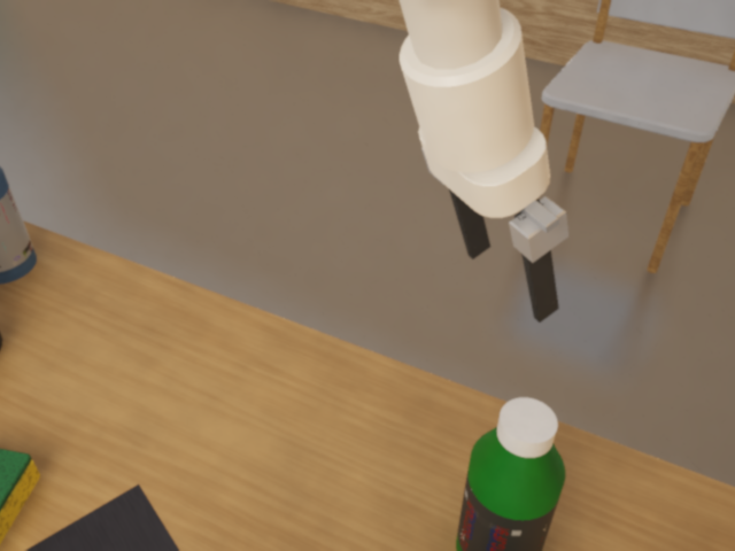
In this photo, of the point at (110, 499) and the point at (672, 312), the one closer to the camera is the point at (110, 499).
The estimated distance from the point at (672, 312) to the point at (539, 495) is 5.8ft.
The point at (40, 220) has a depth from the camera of 7.6ft.
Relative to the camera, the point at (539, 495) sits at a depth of 1.3ft.
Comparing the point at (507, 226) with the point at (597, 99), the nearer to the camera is the point at (597, 99).
